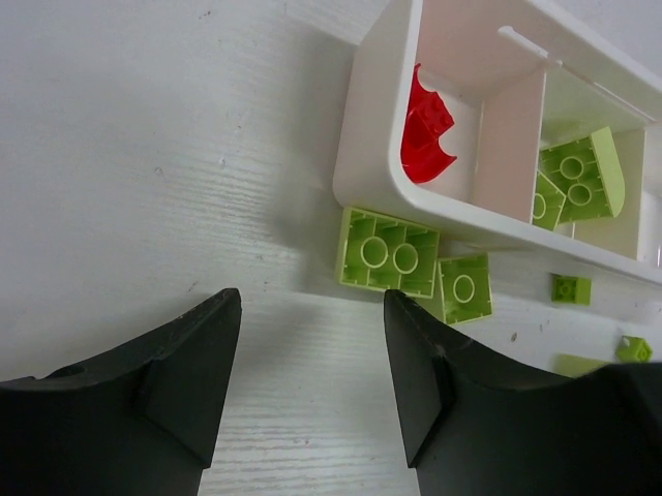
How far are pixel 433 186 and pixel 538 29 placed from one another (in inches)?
3.12

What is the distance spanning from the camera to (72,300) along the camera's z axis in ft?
0.452

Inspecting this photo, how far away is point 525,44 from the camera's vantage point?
0.583ft

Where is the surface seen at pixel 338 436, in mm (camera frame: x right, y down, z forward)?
(2, 82, 181)

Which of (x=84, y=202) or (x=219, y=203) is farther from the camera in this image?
(x=219, y=203)

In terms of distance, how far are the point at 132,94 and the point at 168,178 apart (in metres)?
0.033

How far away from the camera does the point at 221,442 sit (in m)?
0.158

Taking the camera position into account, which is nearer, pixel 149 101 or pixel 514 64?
pixel 149 101

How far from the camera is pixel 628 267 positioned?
0.590 feet

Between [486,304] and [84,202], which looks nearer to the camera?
[84,202]

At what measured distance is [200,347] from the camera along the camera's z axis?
10.2 centimetres

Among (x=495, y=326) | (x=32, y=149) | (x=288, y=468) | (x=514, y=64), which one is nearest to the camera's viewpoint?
(x=32, y=149)

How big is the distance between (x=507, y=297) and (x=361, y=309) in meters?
0.097

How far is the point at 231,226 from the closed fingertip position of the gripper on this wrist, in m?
0.047

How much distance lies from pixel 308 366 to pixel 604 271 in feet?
0.488

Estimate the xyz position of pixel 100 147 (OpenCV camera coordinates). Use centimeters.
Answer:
(-8.3, -3.8, 14.3)

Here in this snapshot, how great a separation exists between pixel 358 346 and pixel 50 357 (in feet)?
0.391

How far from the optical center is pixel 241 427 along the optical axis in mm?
162

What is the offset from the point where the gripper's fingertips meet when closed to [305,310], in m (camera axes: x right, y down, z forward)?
(-0.006, 0.008, 0.027)

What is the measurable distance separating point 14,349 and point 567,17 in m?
0.242

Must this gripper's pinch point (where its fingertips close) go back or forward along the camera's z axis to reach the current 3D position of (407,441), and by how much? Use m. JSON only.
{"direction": "back", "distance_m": 0.040}

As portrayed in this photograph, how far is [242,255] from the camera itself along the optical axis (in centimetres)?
16.5

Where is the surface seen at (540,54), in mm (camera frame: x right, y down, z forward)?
(94, -91, 182)

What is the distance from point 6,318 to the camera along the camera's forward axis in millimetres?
130

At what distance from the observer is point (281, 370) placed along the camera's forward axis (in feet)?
0.559

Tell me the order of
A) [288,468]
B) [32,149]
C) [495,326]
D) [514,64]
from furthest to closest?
[495,326] → [514,64] → [288,468] → [32,149]

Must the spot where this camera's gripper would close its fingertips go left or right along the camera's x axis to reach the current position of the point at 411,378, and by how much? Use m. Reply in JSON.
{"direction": "right", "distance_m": 0.026}
